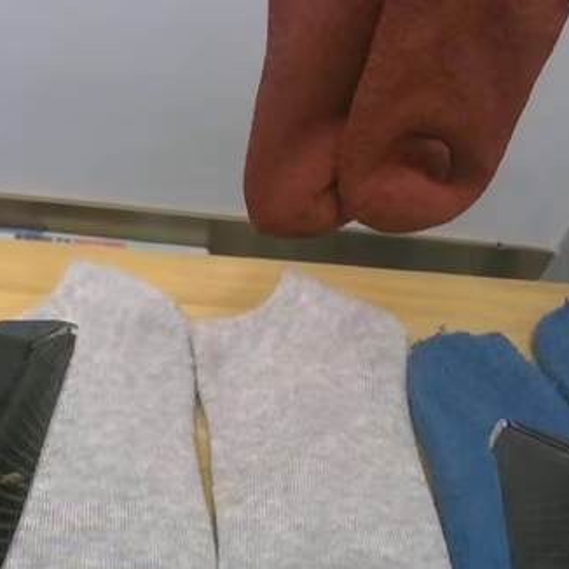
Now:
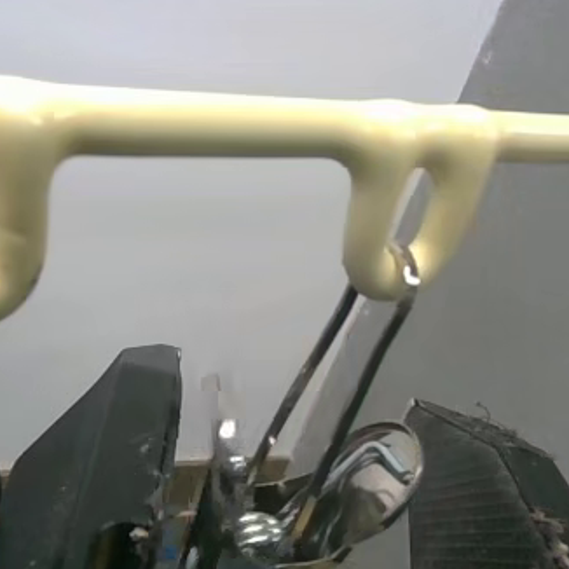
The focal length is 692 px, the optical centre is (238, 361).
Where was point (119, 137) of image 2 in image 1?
out of view
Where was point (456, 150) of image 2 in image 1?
out of view
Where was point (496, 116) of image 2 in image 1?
out of view
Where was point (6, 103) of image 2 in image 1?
out of view
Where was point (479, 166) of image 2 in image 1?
out of view
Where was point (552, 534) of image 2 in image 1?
on the gripper
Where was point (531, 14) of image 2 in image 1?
out of view
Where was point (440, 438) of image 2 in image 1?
on the gripper
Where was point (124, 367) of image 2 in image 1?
on the gripper
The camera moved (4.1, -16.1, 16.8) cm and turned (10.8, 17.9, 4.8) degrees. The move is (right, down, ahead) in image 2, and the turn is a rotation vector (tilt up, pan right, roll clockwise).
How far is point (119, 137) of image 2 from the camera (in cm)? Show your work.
Match in image 1: out of view, so can't triangulate
Depth by eye ≈ 7.1 cm
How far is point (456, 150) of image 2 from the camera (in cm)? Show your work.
Match in image 1: out of view, so can't triangulate
Depth by eye ≈ 8.5 cm
